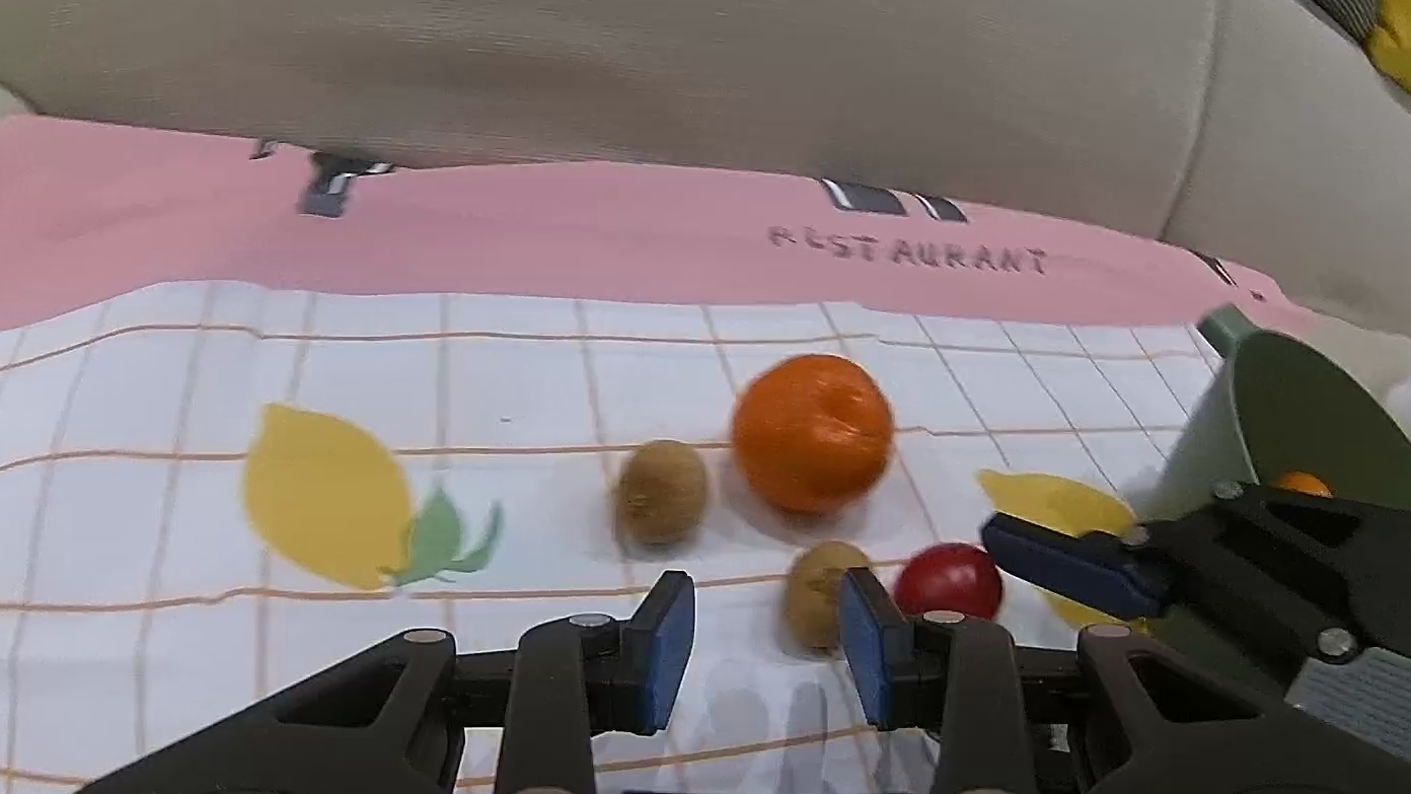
[INFO] the tangerine at 812,428 aperture needed: 46 millimeters.
[INFO] camera-to-small red fruit distance: 199 millimeters.
